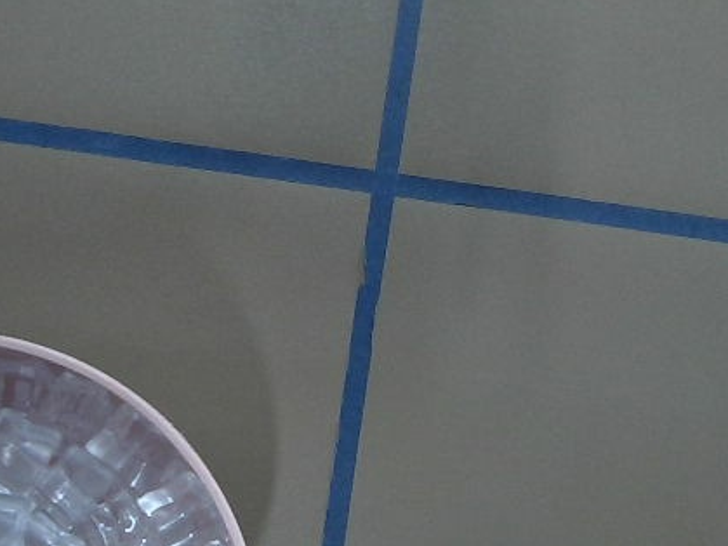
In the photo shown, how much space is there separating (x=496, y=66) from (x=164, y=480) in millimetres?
223

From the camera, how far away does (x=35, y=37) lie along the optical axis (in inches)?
13.45

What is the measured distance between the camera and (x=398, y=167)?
35.6 cm

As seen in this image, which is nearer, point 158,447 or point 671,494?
point 158,447

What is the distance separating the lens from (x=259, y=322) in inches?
13.69

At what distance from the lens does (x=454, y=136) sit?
35.9 cm

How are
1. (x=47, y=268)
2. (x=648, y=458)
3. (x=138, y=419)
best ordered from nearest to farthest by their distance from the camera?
(x=138, y=419) < (x=47, y=268) < (x=648, y=458)

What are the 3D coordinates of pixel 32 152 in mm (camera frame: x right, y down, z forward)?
(-143, -52, 340)

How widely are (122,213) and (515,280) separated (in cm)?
17.4

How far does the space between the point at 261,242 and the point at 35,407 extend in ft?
0.38

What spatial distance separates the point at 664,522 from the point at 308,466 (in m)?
0.16

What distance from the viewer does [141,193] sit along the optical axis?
1.129 feet

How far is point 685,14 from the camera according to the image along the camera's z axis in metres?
0.37

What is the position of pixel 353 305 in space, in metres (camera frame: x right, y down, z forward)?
(-0.005, 0.014, 0.352)

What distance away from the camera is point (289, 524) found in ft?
1.14

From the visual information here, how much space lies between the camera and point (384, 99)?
0.36m

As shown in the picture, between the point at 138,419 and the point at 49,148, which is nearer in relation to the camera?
the point at 138,419

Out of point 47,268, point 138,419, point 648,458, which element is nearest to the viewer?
point 138,419

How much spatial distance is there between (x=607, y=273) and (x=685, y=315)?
40 mm

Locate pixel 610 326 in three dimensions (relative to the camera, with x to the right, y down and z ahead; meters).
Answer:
(0.108, 0.024, 0.364)

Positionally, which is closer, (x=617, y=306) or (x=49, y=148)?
(x=49, y=148)

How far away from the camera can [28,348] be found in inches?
9.70

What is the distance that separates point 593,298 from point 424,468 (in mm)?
106
